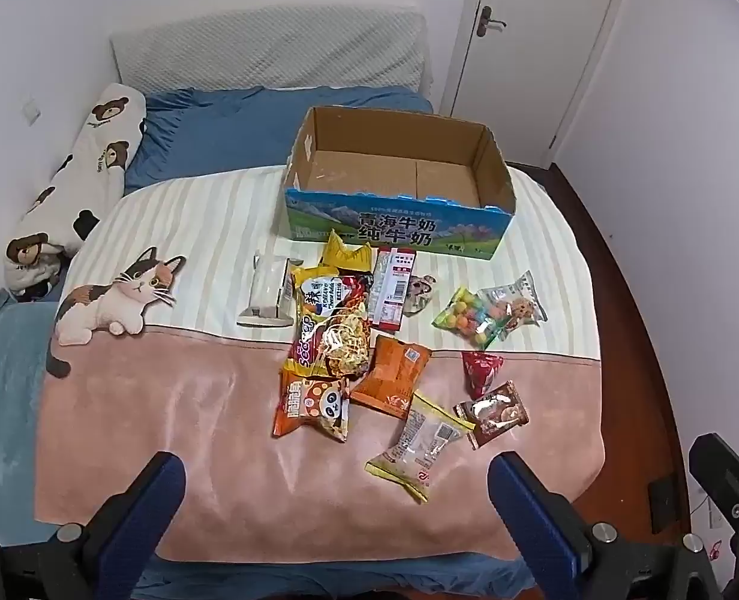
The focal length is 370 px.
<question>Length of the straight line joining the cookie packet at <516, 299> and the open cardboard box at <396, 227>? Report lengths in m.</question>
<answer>I'd say 0.207 m.</answer>
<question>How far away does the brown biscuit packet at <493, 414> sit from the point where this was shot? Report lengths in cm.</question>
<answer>Maybe 43.7 cm.</answer>
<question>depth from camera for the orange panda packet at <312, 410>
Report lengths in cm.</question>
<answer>Roughly 41.9 cm.</answer>
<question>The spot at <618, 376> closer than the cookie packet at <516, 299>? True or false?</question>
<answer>False</answer>
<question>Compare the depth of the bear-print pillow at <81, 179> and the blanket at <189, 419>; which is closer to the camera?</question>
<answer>The blanket, I think.</answer>
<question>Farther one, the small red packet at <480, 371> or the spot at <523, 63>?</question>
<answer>That would be the spot at <523, 63>.</answer>
